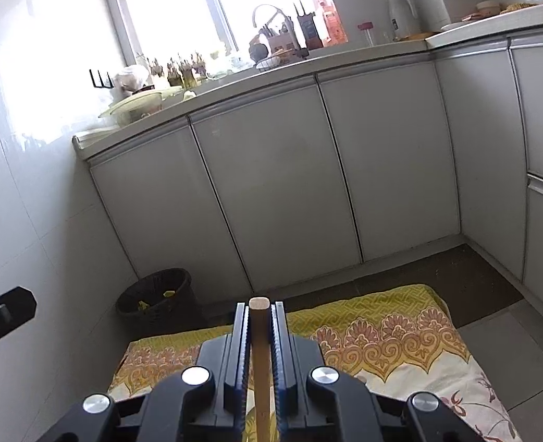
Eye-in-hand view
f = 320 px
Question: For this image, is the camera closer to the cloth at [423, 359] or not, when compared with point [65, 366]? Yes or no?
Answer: yes

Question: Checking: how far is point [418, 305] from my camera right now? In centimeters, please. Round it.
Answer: From the lens, point [418, 305] is about 49 centimeters away.

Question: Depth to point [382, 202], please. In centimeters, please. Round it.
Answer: Along the camera's viewing axis, point [382, 202] is 102 centimeters out.

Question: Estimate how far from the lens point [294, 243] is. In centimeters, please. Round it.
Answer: The depth of point [294, 243] is 107 centimeters.

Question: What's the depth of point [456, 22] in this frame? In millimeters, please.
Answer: The camera sees point [456, 22] at a depth of 980 millimeters.

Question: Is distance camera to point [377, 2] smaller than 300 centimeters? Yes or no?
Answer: yes

